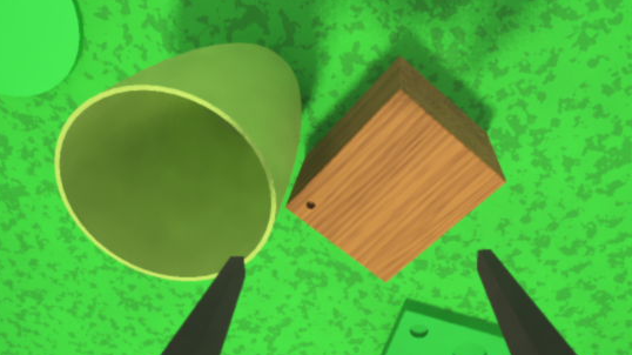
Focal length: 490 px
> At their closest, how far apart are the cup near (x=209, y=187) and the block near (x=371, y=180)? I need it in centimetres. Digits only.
0.9
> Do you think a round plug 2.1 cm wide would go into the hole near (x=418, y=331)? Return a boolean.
false
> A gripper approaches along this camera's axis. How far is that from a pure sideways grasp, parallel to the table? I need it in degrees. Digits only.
59
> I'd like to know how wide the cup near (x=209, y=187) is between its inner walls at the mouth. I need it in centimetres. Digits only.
7.2
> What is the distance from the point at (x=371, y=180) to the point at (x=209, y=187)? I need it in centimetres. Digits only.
7.7
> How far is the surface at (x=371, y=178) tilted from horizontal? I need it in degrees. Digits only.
0
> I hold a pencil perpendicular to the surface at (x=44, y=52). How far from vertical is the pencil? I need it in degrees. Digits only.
0
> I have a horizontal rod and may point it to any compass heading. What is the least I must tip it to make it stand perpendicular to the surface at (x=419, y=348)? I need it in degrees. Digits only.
90
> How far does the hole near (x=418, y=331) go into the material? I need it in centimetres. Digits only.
0.4
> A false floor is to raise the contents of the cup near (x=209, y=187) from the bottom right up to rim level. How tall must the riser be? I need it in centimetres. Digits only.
9.9
